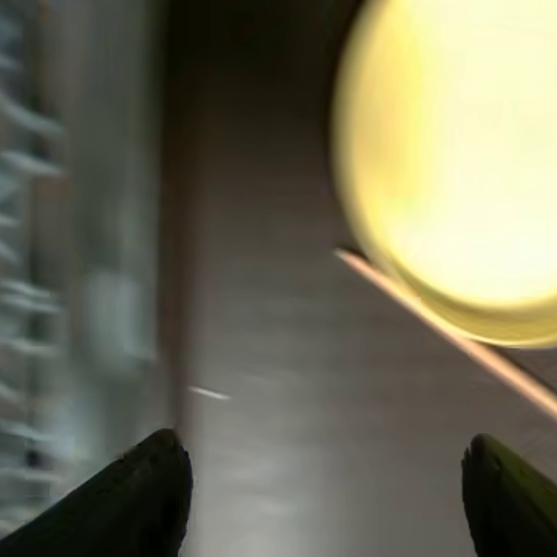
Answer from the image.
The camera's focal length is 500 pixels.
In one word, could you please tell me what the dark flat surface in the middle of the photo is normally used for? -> Support
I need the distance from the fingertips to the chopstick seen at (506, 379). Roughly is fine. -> Around 0.19 m to the chopstick seen at (506, 379).
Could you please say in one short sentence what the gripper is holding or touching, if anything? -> The gripper does not appear to be holding anything, as the space between its dark fingers is empty.
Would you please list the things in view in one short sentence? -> There is a round yellow object, a thin light-brown stick, a blurry grey and silvery area on the left, a dark surface and two dark gripper fingers.
